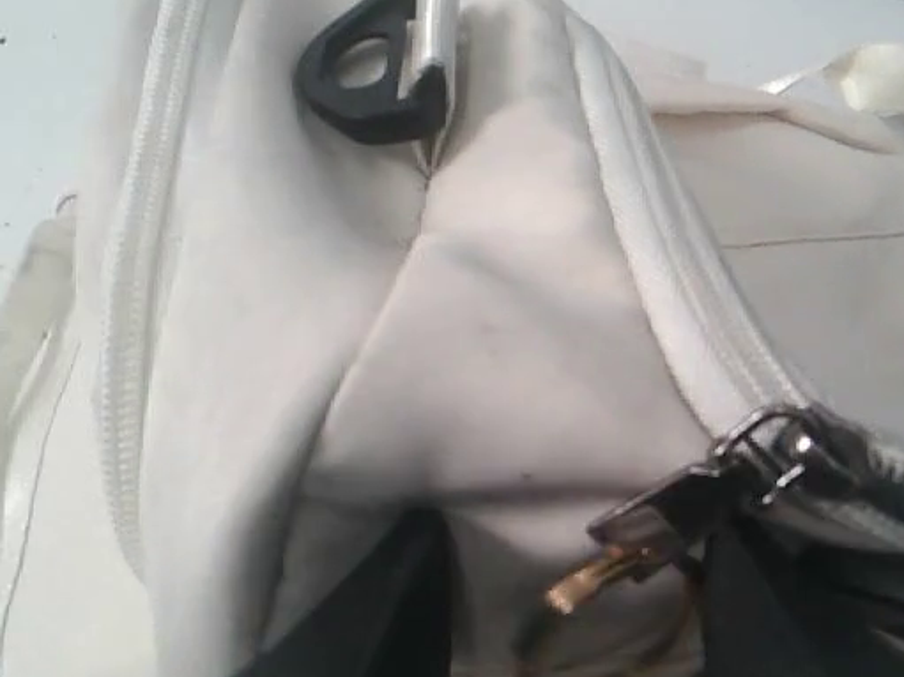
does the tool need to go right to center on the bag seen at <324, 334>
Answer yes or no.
no

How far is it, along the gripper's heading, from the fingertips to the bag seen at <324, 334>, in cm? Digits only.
1.5

